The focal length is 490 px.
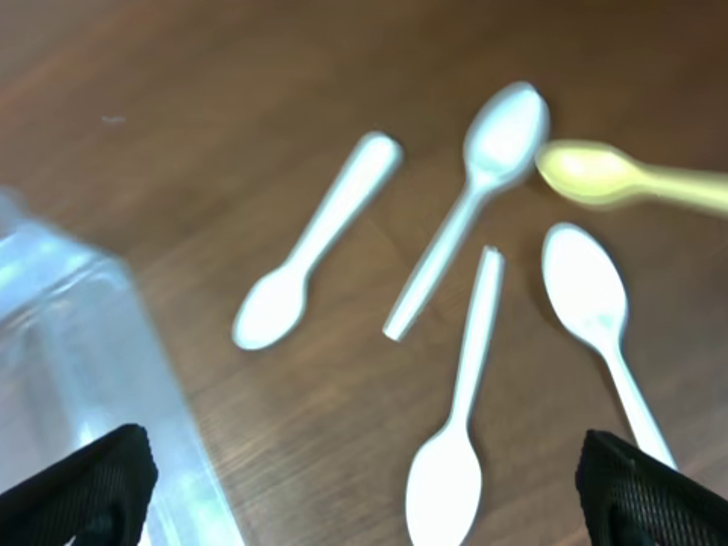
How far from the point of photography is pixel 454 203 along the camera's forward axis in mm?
301

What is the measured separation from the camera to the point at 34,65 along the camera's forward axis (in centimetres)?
41.6

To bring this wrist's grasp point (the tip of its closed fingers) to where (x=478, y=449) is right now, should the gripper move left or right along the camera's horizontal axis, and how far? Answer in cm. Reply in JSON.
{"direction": "right", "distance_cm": 6.2}

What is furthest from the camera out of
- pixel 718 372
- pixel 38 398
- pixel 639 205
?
pixel 38 398

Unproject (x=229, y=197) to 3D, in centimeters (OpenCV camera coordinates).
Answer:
(-9.3, -5.2, 33.9)

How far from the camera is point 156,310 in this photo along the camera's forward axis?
1.086ft

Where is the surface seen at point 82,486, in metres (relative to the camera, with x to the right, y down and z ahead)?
(-0.042, 0.032, 0.072)

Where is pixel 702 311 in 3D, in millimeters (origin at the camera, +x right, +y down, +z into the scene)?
(178, 20, 256)

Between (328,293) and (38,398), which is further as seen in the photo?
(38,398)

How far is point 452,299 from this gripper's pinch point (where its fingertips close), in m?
0.20

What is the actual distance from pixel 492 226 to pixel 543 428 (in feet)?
0.38

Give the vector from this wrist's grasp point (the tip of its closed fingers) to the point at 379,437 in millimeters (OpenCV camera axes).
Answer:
(9, 59, 184)

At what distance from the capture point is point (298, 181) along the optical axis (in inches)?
12.99

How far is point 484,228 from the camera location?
0.29 m

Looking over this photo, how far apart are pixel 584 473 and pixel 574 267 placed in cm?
19.9

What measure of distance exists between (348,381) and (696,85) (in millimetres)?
268

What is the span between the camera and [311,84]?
0.35 metres

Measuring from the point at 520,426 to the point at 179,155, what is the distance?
0.956 feet

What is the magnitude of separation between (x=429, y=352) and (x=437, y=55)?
198 mm

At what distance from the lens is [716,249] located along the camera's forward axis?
261mm

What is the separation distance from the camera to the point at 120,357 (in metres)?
0.33

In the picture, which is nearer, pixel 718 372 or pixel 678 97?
pixel 718 372

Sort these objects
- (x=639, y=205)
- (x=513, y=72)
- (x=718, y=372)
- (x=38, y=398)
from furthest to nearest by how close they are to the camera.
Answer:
(x=38, y=398), (x=513, y=72), (x=639, y=205), (x=718, y=372)

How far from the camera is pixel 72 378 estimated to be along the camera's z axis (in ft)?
1.09

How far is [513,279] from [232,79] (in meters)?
0.25

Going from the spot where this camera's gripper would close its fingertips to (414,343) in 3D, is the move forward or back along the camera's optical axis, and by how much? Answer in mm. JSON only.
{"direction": "forward", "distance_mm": 192}

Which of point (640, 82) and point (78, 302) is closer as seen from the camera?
point (640, 82)
